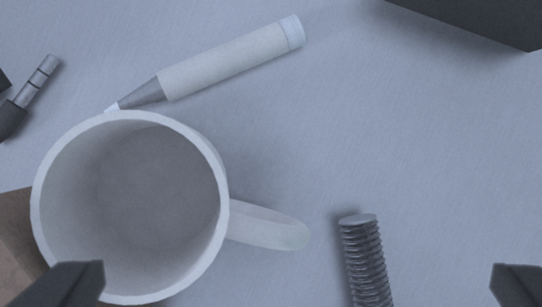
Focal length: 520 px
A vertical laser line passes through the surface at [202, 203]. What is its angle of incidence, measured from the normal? 0°.
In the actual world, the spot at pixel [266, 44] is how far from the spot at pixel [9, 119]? 0.127 meters.
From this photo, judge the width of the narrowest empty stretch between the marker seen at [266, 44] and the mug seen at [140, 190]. 0.007 meters.
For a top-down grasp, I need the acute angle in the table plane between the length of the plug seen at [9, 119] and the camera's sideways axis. 54°.
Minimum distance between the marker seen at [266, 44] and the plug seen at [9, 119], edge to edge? 0.031 meters.
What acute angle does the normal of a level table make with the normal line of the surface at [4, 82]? 59°.
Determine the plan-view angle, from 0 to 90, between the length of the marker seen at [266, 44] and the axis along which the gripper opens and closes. 24°.
